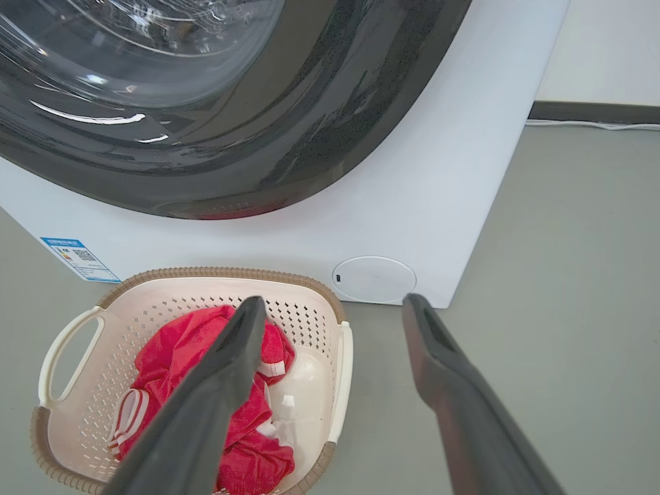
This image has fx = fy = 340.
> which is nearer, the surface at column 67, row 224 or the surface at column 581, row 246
surface at column 67, row 224
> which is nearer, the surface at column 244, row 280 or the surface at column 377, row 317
surface at column 244, row 280
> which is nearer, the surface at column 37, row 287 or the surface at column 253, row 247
surface at column 253, row 247
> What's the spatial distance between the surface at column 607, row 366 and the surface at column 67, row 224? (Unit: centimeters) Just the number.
73.8
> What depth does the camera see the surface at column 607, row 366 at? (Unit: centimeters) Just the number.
40.8
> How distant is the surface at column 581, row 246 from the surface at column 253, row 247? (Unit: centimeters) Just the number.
51.0
